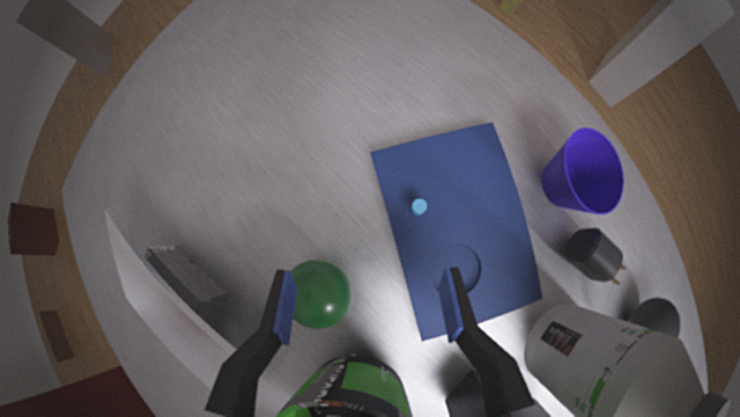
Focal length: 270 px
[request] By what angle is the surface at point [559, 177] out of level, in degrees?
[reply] 78°
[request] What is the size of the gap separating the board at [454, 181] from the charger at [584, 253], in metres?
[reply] 0.027 metres
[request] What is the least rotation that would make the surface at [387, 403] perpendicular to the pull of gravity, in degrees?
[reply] 87°
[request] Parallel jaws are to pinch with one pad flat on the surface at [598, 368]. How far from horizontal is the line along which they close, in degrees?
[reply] 0°
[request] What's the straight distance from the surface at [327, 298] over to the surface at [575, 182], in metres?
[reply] 0.195 metres
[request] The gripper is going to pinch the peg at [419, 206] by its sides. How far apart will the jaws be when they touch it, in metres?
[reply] 0.008 metres
